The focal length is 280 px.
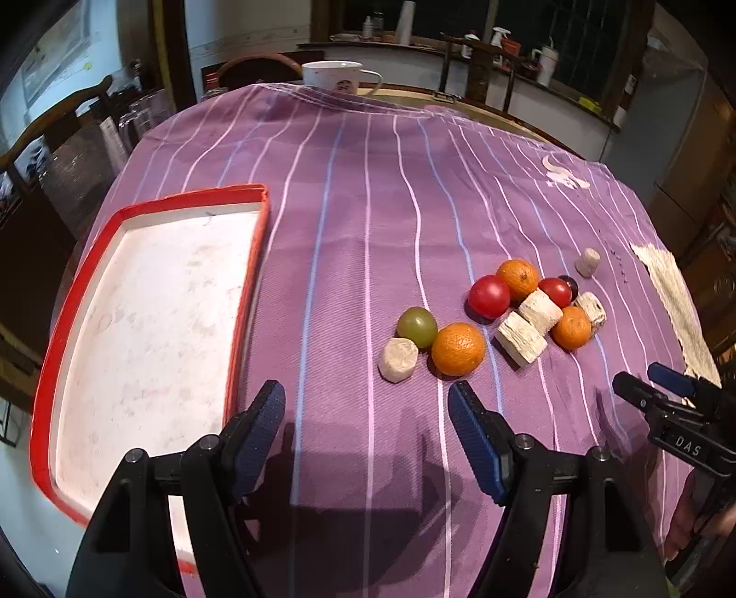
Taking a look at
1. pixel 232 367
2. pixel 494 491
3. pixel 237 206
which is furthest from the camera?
pixel 237 206

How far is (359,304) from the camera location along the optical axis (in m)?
0.201

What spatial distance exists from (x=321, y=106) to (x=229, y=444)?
484 mm

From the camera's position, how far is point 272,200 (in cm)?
25.6

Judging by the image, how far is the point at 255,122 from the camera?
341 millimetres

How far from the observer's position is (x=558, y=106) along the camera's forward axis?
1.004 m

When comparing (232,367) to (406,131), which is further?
(406,131)

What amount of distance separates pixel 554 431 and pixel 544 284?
0.116 metres

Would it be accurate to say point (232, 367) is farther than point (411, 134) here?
No

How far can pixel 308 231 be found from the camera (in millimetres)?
238

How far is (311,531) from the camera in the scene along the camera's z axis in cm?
11.9

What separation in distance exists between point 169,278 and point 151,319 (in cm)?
4.3

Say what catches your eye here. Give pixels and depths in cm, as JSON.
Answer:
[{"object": "green fruit", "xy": [416, 326], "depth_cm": 17.5}]

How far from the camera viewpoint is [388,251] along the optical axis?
229mm

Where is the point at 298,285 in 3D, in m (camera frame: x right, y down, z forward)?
(-0.051, -0.017, 0.205)

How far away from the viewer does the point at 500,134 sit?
0.437m

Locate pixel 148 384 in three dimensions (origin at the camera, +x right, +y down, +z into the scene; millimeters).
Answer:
(-155, 53, 152)

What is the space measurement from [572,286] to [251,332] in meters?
0.269
